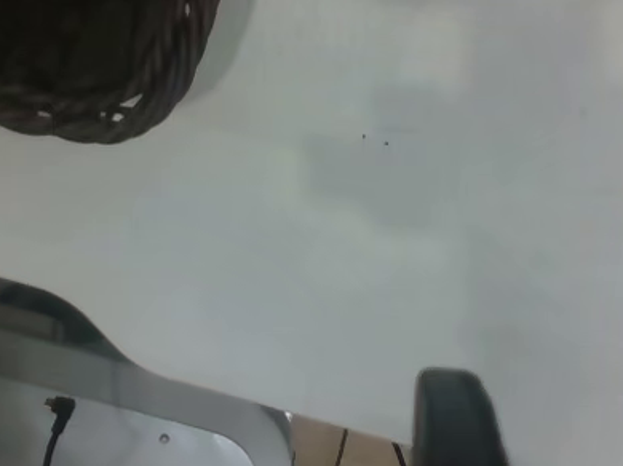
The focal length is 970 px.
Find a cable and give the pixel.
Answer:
(51, 447)

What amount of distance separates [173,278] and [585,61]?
0.190 metres

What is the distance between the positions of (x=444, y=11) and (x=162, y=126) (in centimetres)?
12.3

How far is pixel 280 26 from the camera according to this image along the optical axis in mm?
388

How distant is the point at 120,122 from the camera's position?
30.0 cm

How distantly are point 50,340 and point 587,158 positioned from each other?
1.734ft

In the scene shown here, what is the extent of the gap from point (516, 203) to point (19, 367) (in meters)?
0.496

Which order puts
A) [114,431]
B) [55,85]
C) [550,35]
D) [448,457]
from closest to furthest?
[448,457] < [55,85] < [550,35] < [114,431]

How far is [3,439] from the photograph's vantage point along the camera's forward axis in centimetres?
76.4

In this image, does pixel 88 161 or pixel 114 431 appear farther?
pixel 114 431

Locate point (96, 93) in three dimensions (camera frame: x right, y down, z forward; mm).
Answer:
(-67, -44, 299)

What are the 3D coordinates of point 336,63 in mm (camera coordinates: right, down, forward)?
(10, -69, 391)

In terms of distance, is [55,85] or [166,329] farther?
[166,329]

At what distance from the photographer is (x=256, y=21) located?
0.388m

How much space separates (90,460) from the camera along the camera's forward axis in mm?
780

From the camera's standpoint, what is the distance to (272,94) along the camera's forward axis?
0.395m

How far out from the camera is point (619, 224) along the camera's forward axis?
1.327ft

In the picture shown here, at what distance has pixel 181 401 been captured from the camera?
78.6 cm
